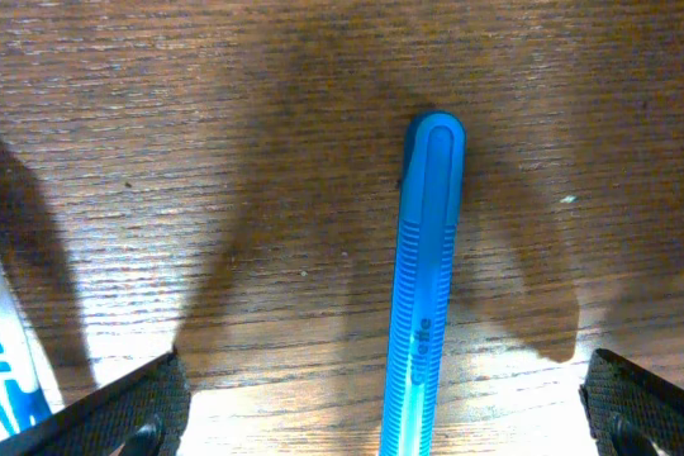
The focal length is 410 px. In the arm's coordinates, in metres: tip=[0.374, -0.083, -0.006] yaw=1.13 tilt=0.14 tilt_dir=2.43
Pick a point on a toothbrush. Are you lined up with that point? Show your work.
Toothbrush: at (13, 392)
Spot straight below the gripper: (386, 374)
Gap right in the picture ≈ -0.076 m
Gap up in the picture ≈ 0.003 m
Picture right, in the arm's axes = (cos(yaw), sin(yaw)) = (cos(1.13), sin(1.13)) = (0.427, 0.904)
Picture up, in the arm's axes = (-sin(yaw), cos(yaw)) = (-0.904, 0.427)
Move = gap right × picture right + gap up × picture up = -0.076 × (0.427, 0.904) + 0.003 × (-0.904, 0.427) = (-0.035, -0.067) m
Goal = tip + move = (0.374, -0.083) + (-0.035, -0.067) = (0.339, -0.150) m
Distance to move = √((-0.035)² + (-0.067)²) = 0.076 m
Lined up (within 0.02 m)? 0.076 ≥ 0.02, so no
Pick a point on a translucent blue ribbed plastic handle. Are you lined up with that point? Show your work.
Translucent blue ribbed plastic handle: at (435, 137)
Spot straight below the gripper: (386, 374)
Gap right in the picture ≈ 0.008 m
Gap up in the picture ≈ 0.054 m
Picture right, in the arm's axes = (cos(yaw), sin(yaw)) = (cos(1.13), sin(1.13)) = (0.427, 0.904)
Picture up, in the arm's axes = (-sin(yaw), cos(yaw)) = (-0.904, 0.427)
Move = gap right × picture right + gap up × picture up = 0.008 × (0.427, 0.904) + 0.054 × (-0.904, 0.427) = (-0.045, 0.030) m
Goal = tip + move = (0.374, -0.083) + (-0.045, 0.030) = (0.329, -0.053) m
Distance to move = √((-0.045)² + 0.030²) = 0.054 m
Lined up (within 0.02 m)? 0.054 ≥ 0.02, so no
